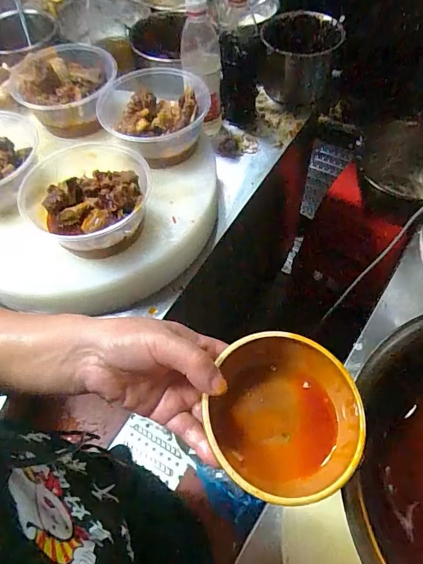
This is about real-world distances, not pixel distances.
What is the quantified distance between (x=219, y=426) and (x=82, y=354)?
0.115 meters

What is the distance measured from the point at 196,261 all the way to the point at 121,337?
35.4cm

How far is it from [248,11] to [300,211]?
23.67 inches

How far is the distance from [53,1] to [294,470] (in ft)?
3.396

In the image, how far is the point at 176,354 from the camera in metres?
0.272

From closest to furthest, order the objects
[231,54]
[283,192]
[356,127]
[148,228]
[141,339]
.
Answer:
[141,339] < [148,228] < [231,54] < [356,127] < [283,192]

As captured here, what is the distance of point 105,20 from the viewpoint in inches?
30.73

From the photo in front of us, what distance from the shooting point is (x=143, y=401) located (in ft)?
0.993

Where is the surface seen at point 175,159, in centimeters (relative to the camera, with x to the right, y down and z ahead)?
(-5.7, -19.4, 64.5)

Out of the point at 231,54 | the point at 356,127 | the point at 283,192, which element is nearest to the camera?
the point at 231,54

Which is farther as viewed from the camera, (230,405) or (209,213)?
(209,213)

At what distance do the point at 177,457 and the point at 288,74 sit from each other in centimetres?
107.9

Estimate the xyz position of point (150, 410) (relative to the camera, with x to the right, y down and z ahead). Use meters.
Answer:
(-0.047, 0.099, 0.306)

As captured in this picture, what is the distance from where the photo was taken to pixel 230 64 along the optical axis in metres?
0.793

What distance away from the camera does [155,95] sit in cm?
68.0

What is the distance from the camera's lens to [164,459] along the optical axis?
1.238 m

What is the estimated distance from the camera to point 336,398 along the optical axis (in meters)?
0.311

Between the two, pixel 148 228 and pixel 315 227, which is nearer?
pixel 148 228

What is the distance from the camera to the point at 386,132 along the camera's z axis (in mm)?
946

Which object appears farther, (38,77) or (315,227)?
(315,227)

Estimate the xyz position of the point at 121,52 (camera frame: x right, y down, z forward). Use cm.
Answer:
(-18.1, -46.0, 82.4)

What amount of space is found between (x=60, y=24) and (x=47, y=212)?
1.870 feet

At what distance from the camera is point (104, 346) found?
0.940ft
